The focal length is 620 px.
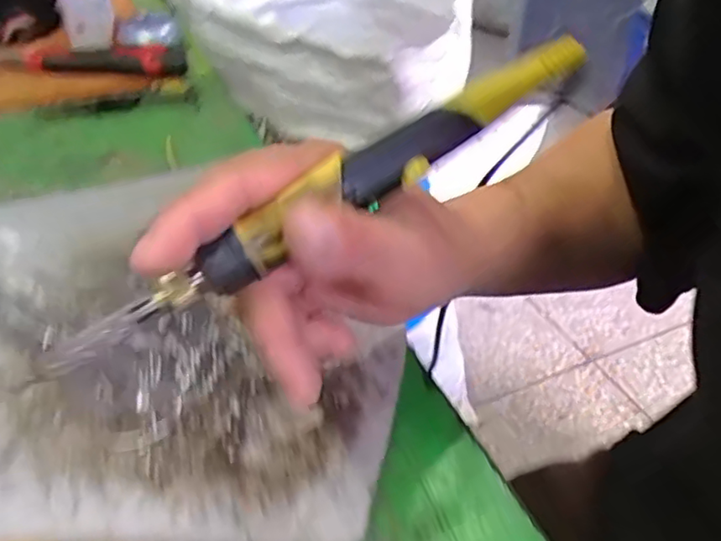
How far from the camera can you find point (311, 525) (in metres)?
0.233

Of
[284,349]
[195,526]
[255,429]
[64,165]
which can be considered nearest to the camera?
[284,349]

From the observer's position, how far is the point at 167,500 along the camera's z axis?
9.30 inches

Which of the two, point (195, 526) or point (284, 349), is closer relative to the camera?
point (284, 349)

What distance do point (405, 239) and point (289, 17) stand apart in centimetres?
70.7

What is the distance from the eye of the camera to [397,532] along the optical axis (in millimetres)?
241

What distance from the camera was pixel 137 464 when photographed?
249 millimetres

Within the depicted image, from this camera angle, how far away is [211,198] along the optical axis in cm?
17.7

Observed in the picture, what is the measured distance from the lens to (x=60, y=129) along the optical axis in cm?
48.9

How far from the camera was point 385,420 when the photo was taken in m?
0.272

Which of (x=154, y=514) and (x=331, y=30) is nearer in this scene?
(x=154, y=514)

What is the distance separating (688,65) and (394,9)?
0.555m

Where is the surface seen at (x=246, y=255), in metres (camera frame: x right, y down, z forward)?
(-0.034, -0.004, 0.186)

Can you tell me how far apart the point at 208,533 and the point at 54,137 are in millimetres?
373

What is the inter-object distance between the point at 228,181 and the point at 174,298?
0.129 ft

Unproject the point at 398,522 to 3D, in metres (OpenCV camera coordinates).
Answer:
(0.015, 0.099, 0.244)

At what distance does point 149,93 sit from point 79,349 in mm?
402

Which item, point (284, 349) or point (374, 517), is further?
point (374, 517)

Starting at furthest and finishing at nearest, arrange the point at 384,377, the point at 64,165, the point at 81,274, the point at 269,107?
the point at 269,107, the point at 64,165, the point at 81,274, the point at 384,377

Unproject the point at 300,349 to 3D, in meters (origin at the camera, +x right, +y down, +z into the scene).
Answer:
(-0.020, 0.026, 0.204)

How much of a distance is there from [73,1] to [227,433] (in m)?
0.593

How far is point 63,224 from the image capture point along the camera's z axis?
1.184 feet

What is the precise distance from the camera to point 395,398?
28.1 centimetres
